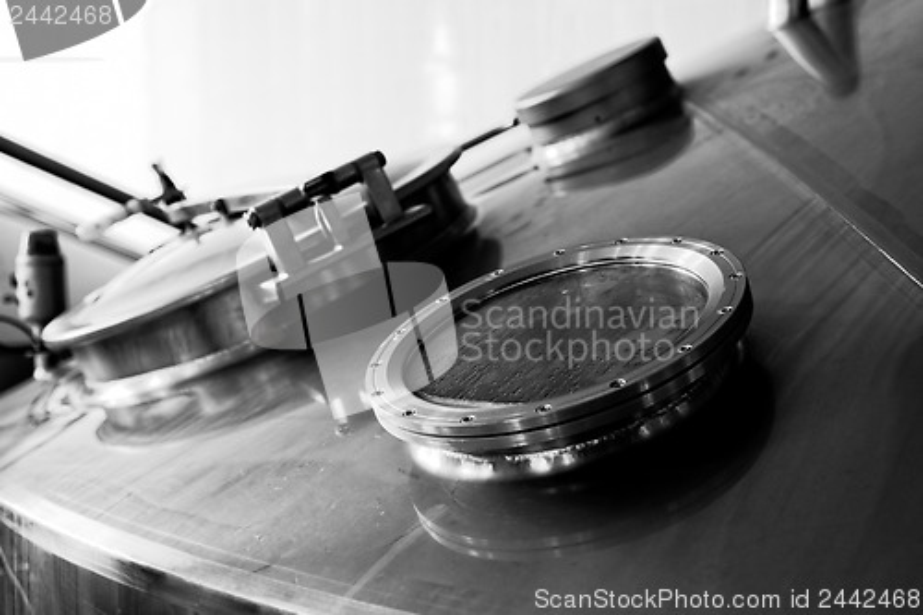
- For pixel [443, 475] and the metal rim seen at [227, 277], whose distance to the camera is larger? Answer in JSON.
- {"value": "metal rim seen at [227, 277]"}
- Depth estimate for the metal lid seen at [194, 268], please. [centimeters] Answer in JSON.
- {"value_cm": 138.5}
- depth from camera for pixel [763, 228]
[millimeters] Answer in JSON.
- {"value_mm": 1207}
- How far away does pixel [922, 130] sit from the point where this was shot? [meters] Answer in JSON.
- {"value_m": 1.212}
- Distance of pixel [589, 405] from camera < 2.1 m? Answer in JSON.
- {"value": true}
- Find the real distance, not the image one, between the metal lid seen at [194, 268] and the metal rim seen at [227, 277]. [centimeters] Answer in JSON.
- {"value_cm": 9.1}
